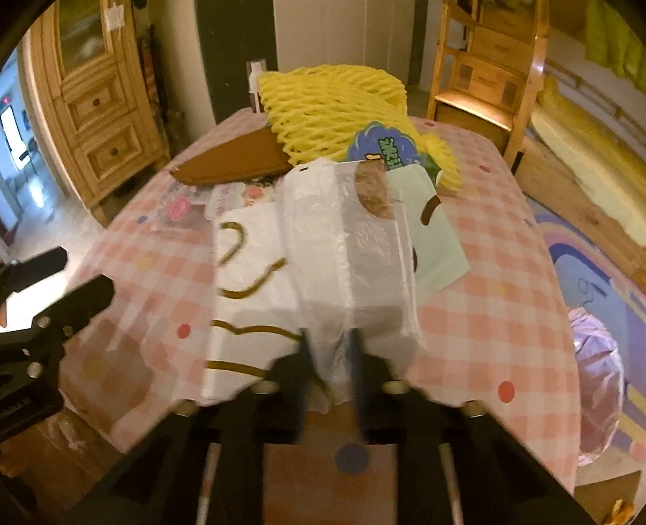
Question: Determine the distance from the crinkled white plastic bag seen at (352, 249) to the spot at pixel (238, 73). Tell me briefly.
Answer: Around 114.3 cm.

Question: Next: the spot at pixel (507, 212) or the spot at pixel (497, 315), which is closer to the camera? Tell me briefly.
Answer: The spot at pixel (497, 315), by the look of it.

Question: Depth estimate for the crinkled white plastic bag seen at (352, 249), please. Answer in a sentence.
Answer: It's 12.3 cm away.

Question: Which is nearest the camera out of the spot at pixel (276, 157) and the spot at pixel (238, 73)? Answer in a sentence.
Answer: It looks like the spot at pixel (276, 157) is nearer.

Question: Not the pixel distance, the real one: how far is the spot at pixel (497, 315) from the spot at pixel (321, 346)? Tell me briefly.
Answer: Roughly 11.1 cm.

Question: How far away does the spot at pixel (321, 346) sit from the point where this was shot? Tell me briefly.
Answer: About 11.4 cm from the camera.

